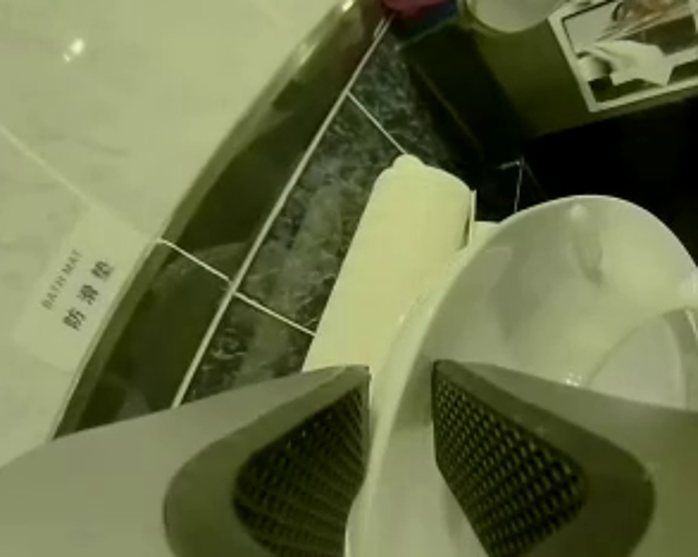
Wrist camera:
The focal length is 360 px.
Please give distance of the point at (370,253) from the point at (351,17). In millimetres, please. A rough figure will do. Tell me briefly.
About 274 millimetres apart.
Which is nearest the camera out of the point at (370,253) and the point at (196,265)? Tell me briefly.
That's the point at (196,265).
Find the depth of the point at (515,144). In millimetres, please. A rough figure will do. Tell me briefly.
The point at (515,144) sits about 485 millimetres away.
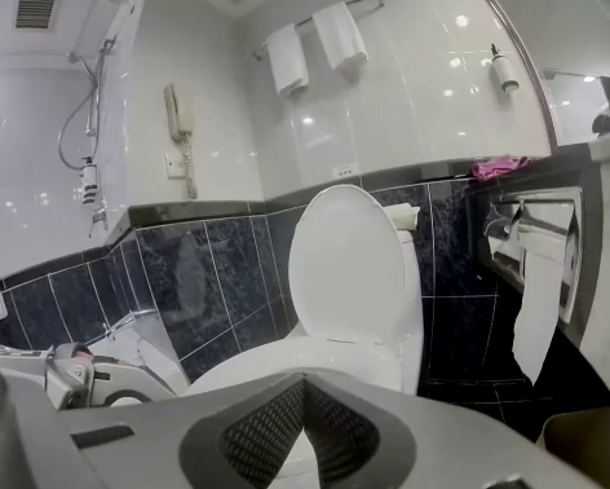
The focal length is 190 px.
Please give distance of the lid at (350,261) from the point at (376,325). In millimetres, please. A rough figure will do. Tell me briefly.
About 184 millimetres apart.
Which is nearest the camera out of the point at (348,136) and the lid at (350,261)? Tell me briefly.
That's the lid at (350,261).
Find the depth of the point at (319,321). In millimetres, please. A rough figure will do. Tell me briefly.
The point at (319,321) sits about 549 millimetres away.
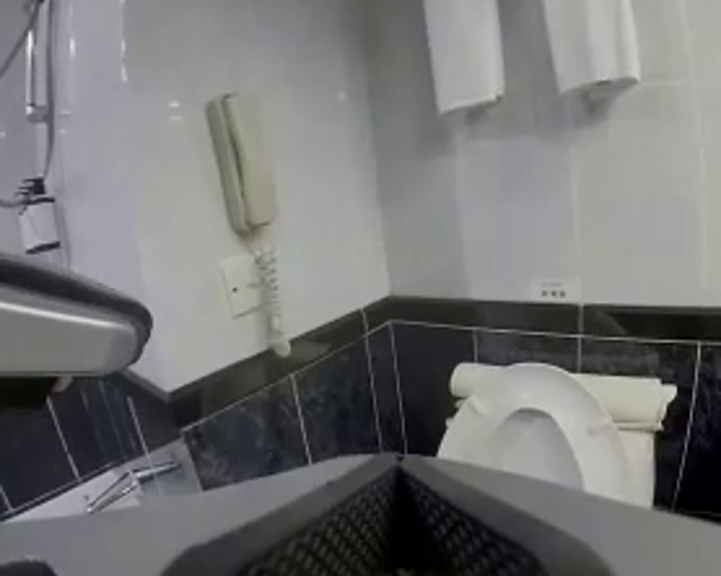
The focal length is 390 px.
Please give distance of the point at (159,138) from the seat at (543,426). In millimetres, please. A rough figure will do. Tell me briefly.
About 741 millimetres apart.
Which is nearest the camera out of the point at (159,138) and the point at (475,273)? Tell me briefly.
That's the point at (159,138).
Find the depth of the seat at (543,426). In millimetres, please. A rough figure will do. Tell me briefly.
The seat at (543,426) sits about 590 millimetres away.
